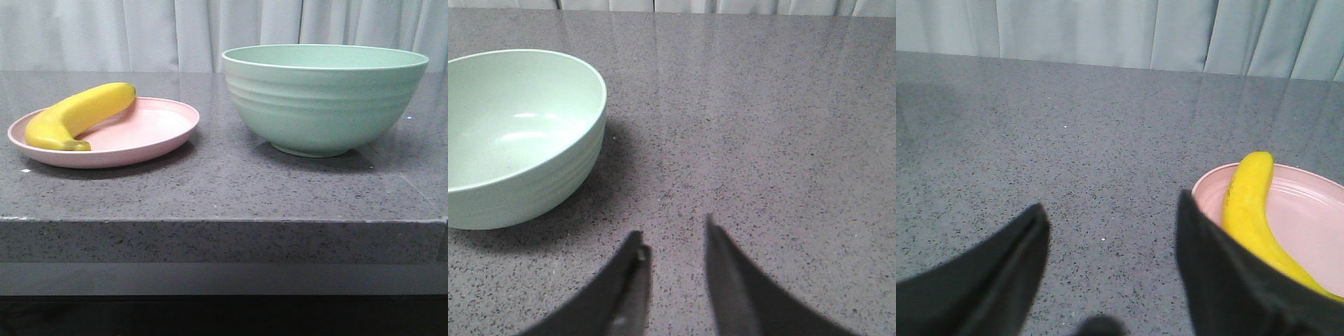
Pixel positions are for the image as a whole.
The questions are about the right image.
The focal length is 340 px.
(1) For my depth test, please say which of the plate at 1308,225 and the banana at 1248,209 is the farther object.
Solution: plate
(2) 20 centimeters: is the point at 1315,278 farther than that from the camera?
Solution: Yep
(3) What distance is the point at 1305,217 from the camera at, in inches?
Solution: 15
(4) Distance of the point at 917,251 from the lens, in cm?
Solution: 31
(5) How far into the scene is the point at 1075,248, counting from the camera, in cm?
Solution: 32
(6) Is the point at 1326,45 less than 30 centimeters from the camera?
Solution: Nope
